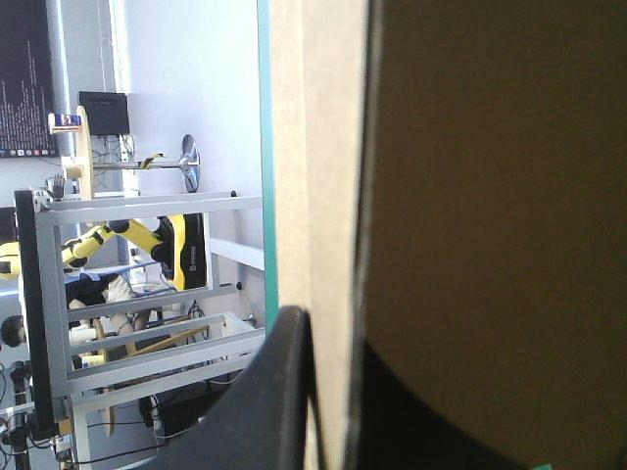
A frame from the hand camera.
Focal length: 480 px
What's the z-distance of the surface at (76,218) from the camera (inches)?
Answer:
52.3 in
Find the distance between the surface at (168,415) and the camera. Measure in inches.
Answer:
91.0 in
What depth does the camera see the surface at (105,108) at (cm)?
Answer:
404.5 cm
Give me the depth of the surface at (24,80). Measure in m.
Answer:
3.845 m
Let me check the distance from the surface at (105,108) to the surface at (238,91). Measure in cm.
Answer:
214.9 cm
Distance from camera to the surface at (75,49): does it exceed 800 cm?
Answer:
no
